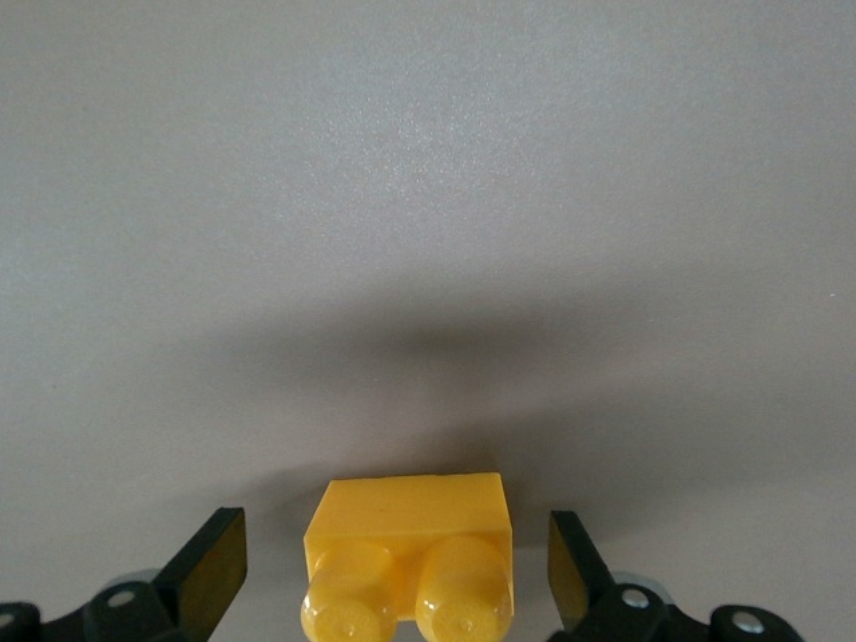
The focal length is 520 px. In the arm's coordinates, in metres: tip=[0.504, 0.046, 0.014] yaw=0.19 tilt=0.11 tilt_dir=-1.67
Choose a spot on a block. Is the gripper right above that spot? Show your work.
Block: at (409, 555)
Where the gripper would land: (399, 522)
Offset right in the image ~ 0.004 m
Offset up in the image ~ -0.003 m
Image right, in the arm's axes = (cos(yaw), sin(yaw)) = (cos(0.19), sin(0.19)) = (0.982, 0.189)
Image up, in the arm's axes = (-sin(yaw), cos(yaw)) = (-0.189, 0.982)
Move = offset right * image right + offset up * image up = 0.004 * (0.982, 0.189) + (-0.003) * (-0.189, 0.982) = (0.004, -0.002) m
New position = tip + move = (0.504, 0.046) + (0.004, -0.002) = (0.508, 0.044) m
Distance to move = sqrt(0.004**2 + (-0.002)**2) = 0.004 m
Lined up (within 0.02 m)? 0.004 < 0.02, so yes
